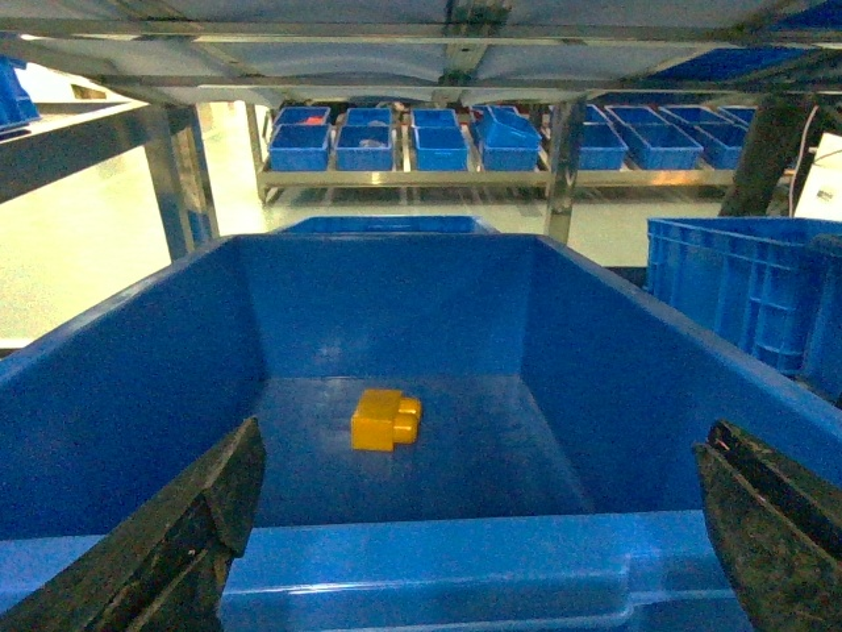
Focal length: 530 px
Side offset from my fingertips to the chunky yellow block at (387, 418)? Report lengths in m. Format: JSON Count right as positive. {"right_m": -0.045}
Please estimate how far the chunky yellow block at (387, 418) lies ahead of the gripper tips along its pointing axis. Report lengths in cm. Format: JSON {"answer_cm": 29.8}
